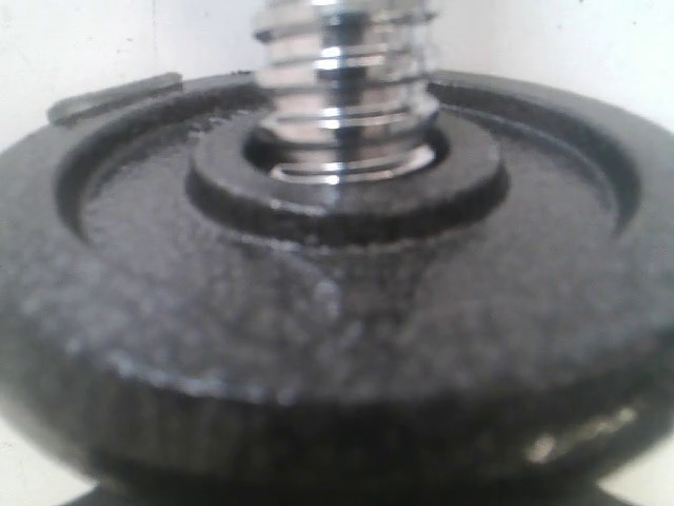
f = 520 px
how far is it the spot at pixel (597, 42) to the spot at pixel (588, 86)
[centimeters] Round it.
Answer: about 1 centimeter
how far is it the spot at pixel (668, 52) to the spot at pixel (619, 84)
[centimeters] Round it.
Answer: about 1 centimeter
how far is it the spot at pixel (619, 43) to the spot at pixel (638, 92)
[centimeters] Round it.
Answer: about 1 centimeter
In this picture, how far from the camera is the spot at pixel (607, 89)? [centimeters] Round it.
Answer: about 12 centimeters
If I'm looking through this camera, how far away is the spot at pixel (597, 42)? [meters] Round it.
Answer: about 0.11 meters
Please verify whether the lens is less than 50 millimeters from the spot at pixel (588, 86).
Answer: nope
